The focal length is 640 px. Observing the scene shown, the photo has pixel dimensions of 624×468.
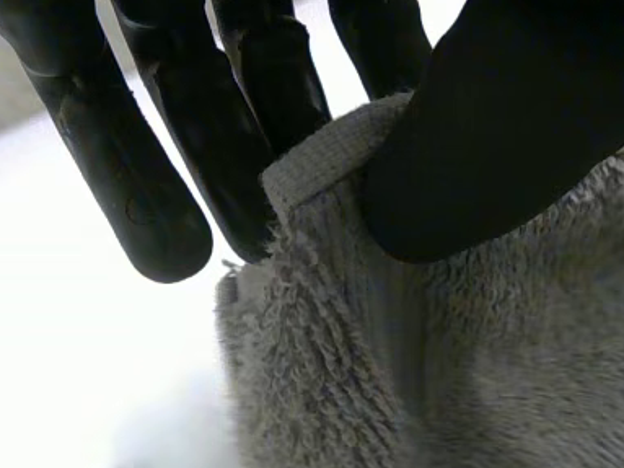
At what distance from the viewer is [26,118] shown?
70.7 cm

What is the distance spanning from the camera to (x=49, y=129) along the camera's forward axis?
67.8cm

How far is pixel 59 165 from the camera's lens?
59.1 cm

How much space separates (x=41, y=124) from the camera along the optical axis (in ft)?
2.221

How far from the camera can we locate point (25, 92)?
2.304 feet
